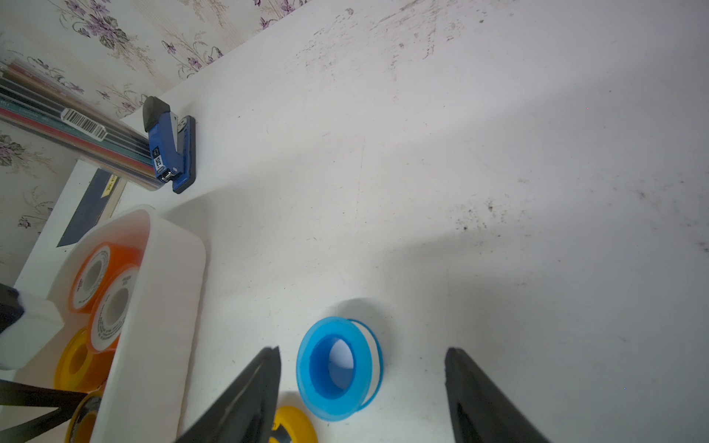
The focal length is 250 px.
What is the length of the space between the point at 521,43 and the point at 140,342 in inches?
15.31

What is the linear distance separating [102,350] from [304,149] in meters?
0.247

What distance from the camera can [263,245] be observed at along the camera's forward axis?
0.824 feet

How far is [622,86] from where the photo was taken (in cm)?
17.0

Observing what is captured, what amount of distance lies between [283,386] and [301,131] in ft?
0.794

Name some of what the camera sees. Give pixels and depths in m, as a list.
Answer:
- blue spool (337, 367): 0.176 m
- yellow spool (295, 426): 0.162 m

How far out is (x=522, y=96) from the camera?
0.197 metres

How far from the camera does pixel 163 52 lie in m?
0.518

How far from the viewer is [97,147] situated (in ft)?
1.041

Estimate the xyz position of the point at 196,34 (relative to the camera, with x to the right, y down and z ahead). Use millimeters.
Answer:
(-319, -344, 493)

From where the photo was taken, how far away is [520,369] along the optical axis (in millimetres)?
138

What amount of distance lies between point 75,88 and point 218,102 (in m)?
0.459

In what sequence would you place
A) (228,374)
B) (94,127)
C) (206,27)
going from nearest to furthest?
(228,374)
(94,127)
(206,27)

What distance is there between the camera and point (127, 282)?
0.772 feet

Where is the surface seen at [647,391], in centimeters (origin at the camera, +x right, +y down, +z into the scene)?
(13.7, 7.5, 11.7)

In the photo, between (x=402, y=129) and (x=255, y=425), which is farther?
(x=402, y=129)

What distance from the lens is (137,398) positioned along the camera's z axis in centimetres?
18.3

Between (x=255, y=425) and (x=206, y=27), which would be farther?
(x=206, y=27)
